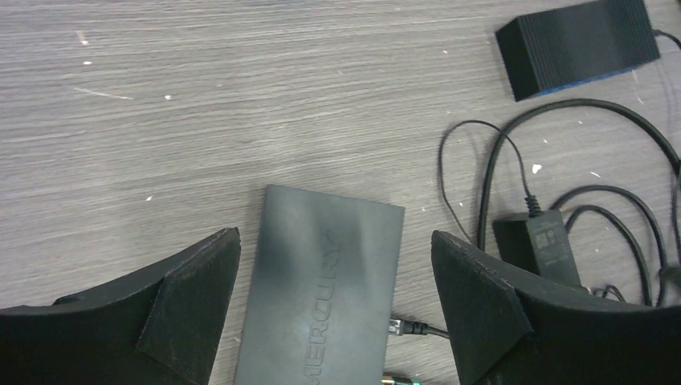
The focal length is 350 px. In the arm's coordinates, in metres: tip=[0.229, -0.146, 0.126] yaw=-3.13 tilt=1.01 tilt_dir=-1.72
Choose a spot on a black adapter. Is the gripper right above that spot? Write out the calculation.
Black adapter: at (532, 242)
Going straight down, the gripper lands at: (306, 236)
Offset right in the picture ≈ 0.163 m
Offset up in the picture ≈ -0.006 m
Picture right, in the arm's axes = (cos(yaw), sin(yaw)) = (cos(-3.13), sin(-3.13)) = (-1.000, -0.012)
Picture up, in the arm's axes = (-sin(yaw), cos(yaw)) = (0.012, -1.000)
Move = offset right * picture right + offset up * picture up = 0.163 * (-1.000, -0.012) + (-0.006) * (0.012, -1.000) = (-0.163, 0.004) m
Goal = tip + move = (0.229, -0.146) + (-0.163, 0.004) = (0.066, -0.142) m
Distance to move = sqrt((-0.163)^2 + 0.004^2) = 0.163 m
Lined up (within 0.02 m)? 0.163 >= 0.02, so no
